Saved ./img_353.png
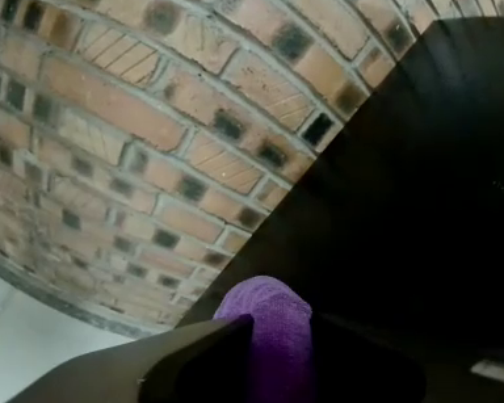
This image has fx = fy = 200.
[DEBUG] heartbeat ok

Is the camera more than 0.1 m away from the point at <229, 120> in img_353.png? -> yes
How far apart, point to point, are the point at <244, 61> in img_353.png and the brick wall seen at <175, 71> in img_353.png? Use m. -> My estimate is 0.084 m.
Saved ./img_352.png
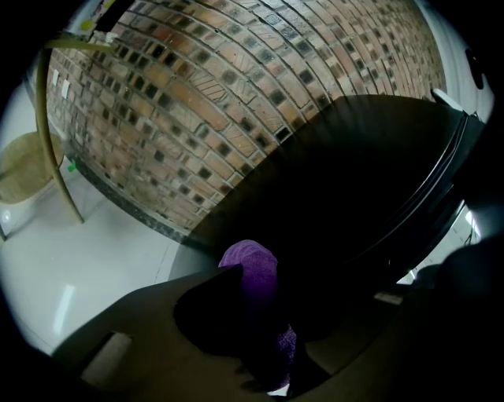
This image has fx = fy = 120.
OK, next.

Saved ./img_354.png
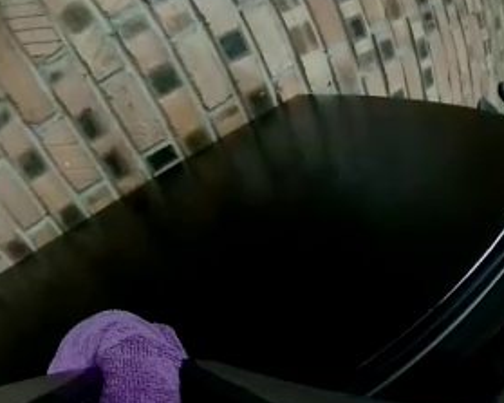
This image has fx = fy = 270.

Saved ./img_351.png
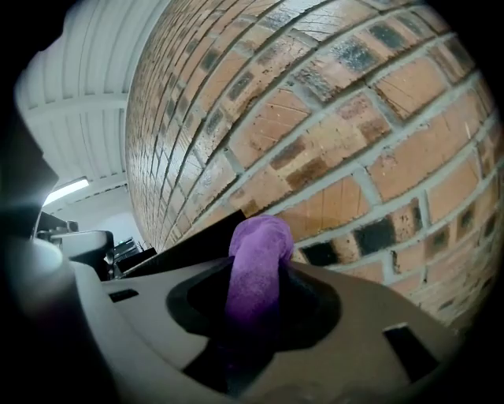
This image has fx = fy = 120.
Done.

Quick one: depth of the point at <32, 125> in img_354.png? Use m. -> Around 0.299 m.
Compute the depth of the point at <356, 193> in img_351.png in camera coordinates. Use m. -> It's roughly 0.099 m from the lens.
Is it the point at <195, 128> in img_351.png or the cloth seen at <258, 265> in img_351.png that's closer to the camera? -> The cloth seen at <258, 265> in img_351.png.
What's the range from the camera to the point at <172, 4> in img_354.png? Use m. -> I'd say 0.345 m.
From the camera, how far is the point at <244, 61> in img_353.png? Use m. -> It's roughly 0.211 m from the lens.
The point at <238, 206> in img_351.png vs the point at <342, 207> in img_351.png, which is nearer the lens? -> the point at <342, 207> in img_351.png
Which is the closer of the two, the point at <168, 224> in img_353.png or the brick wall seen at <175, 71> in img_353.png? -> The brick wall seen at <175, 71> in img_353.png is closest.
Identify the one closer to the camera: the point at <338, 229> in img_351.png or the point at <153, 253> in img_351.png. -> The closer one is the point at <338, 229> in img_351.png.
